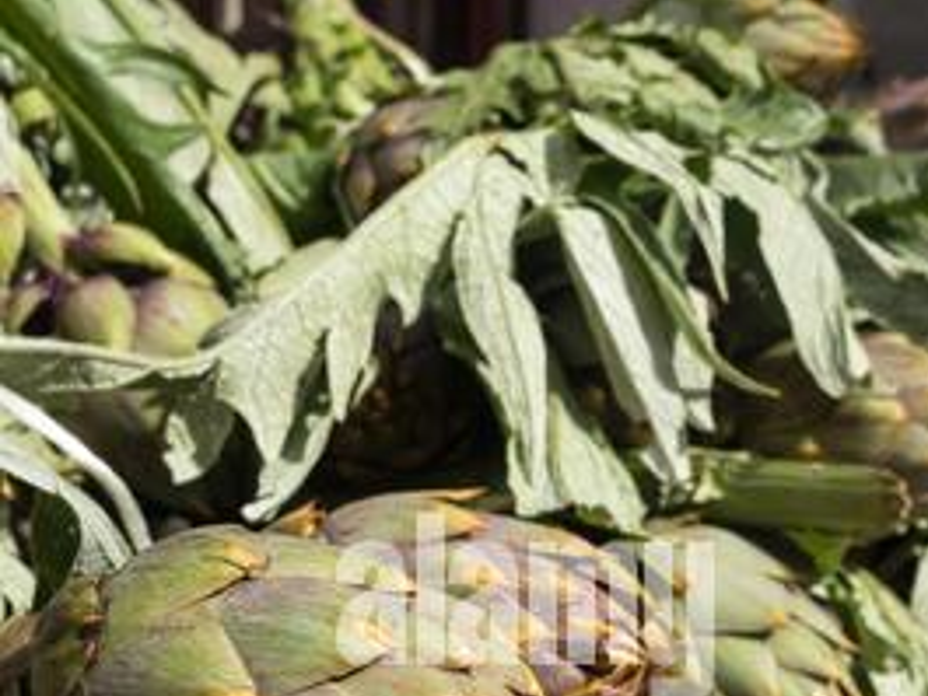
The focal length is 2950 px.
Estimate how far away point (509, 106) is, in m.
0.935
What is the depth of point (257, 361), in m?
0.831
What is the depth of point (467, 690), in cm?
70.5
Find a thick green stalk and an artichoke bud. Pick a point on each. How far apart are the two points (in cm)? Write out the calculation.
Thick green stalk: at (800, 494), depth ~ 87.1 cm
Artichoke bud: at (884, 417), depth ~ 89.2 cm
Offset across the image ~ 3.7 cm
Depth offset = 89.2 - 87.1 = 2.1 cm
Straight-line distance = sqrt(offset across the image**2 + depth offset**2) = sqrt(3.7**2 + 2.1**2) = 4.3 cm
